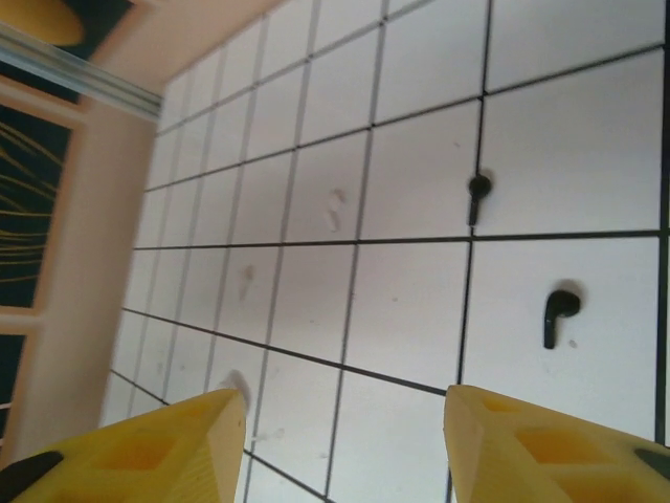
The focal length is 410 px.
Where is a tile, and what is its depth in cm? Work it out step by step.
Pixel: (422, 165)
Edges: (415, 236), (424, 115)
Size in pixels = √((424 - 415)² + (236 - 115)²) = 121 px
True size ≈ 9.4 cm
Depth = focal length · true size / size in pixels = 410 · 9.4 / 121 = 31.9 cm
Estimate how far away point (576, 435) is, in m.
0.068
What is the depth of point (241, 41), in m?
0.554
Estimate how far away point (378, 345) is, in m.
0.306
